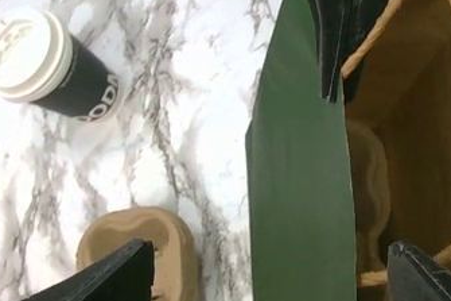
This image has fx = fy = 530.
Exercise: find the lateral displacement from the fingertips to the cup at (35, 62). Give it in metres. 0.218 left
Is the gripper going to be short of the cup at (35, 62) even after moving 0.45 meters in the direction it points? no
